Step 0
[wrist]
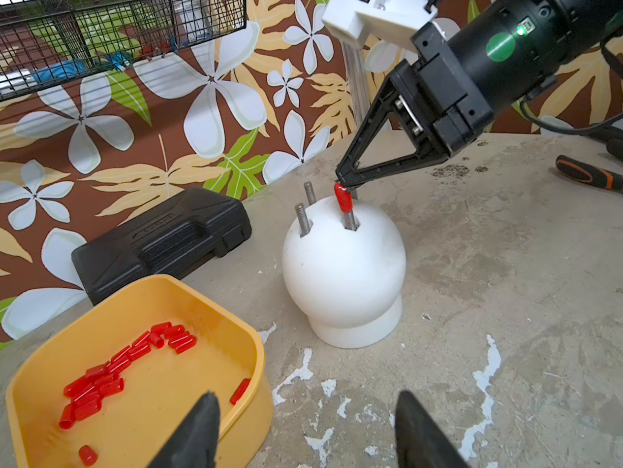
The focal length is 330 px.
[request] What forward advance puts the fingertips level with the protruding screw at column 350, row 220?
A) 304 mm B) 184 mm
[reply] B
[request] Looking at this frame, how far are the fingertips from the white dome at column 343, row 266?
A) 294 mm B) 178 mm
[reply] B
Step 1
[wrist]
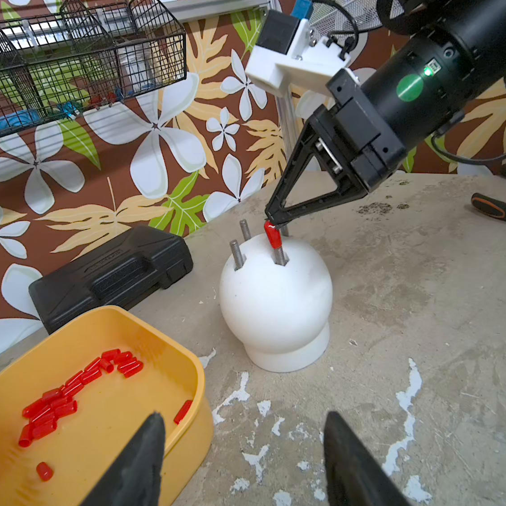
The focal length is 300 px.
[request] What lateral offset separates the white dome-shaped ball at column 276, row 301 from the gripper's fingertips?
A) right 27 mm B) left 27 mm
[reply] A
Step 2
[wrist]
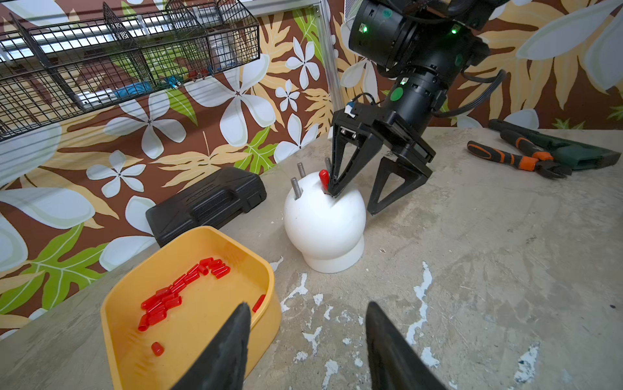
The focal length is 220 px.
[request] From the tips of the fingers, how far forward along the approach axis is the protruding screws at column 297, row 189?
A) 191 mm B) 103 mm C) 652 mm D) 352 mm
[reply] A
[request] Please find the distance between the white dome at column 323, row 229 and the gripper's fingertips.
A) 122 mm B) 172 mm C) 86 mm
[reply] B
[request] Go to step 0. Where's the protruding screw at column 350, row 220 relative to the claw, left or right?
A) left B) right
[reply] B
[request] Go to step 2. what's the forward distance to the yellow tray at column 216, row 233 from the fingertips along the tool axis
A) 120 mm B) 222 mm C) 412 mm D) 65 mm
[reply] B
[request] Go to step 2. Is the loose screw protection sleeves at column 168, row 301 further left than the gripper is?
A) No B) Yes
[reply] B
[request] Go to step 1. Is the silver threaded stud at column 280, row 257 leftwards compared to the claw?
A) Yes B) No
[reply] B
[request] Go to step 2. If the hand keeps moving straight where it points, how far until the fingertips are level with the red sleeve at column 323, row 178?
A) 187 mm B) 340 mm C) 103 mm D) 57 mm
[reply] A
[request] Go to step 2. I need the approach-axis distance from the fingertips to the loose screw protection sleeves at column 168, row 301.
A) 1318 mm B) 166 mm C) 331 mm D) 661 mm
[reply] B
